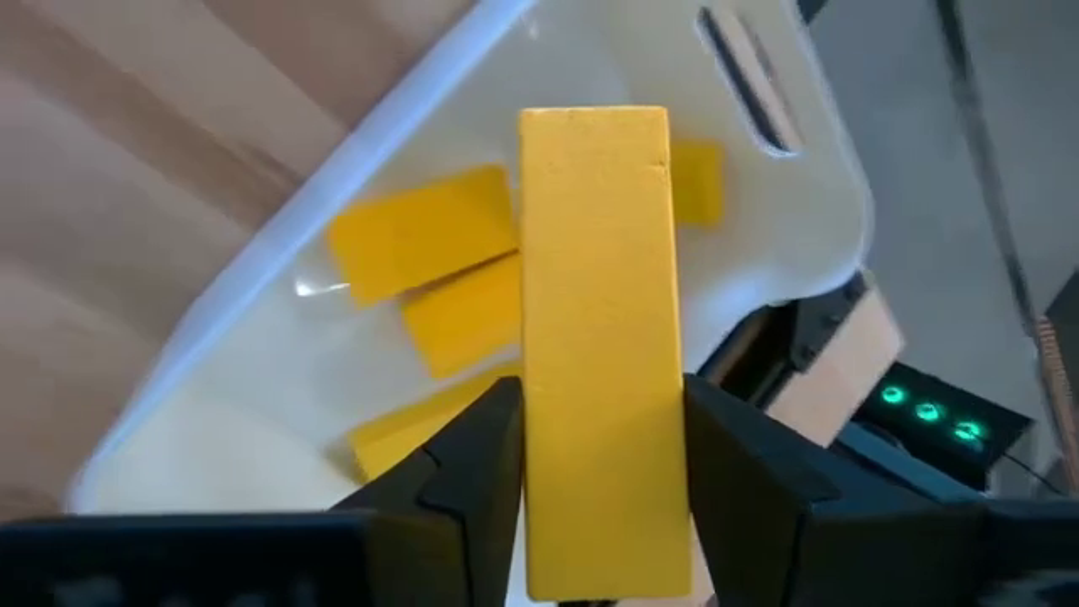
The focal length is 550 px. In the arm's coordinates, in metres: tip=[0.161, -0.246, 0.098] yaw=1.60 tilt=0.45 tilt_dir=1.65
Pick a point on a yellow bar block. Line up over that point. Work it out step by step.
Yellow bar block: pixel (604, 440)
Going straight down, the gripper lands at: (601, 399)
Offset right in the picture ≈ -0.008 m
Offset up in the picture ≈ 0.001 m
Picture right, in the arm's axes = (cos(yaw), sin(yaw)) = (cos(1.60), sin(1.60)) = (-0.029, 1.000)
Picture up, in the arm's axes = (-sin(yaw), cos(yaw)) = (-1.000, -0.029)
Move = offset right * picture right + offset up * picture up = -0.008 * (-0.029, 1.000) + 0.001 * (-1.000, -0.029) = (-0.001, -0.008) m
Target = tip + move = (0.161, -0.246) + (-0.001, -0.008) = (0.160, -0.254) m
Distance to move = sqrt((-0.001)^2 + (-0.008)^2) = 0.008 m
Already lined up (within 0.02 m)? 0.008 < 0.02, so yes
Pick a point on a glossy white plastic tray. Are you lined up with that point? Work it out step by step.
Glossy white plastic tray: pixel (287, 365)
Going straight down, the gripper lands at: (601, 399)
Offset right in the picture ≈ -0.058 m
Offset up in the picture ≈ -0.030 m (as if seen from straight overhead; perspective puts the point's pixel above the landing spot)
Picture right, in the arm's axes = (cos(yaw), sin(yaw)) = (cos(1.60), sin(1.60)) = (-0.029, 1.000)
Picture up, in the arm's axes = (-sin(yaw), cos(yaw)) = (-1.000, -0.029)
Move = offset right * picture right + offset up * picture up = -0.058 * (-0.029, 1.000) + (-0.030) * (-1.000, -0.029) = (0.032, -0.057) m
Target = tip + move = (0.161, -0.246) + (0.032, -0.057) = (0.193, -0.303) m
Distance to move = sqrt(0.032^2 + (-0.057)^2) = 0.065 m
Lined up (within 0.02 m)? 0.065 >= 0.02, so no
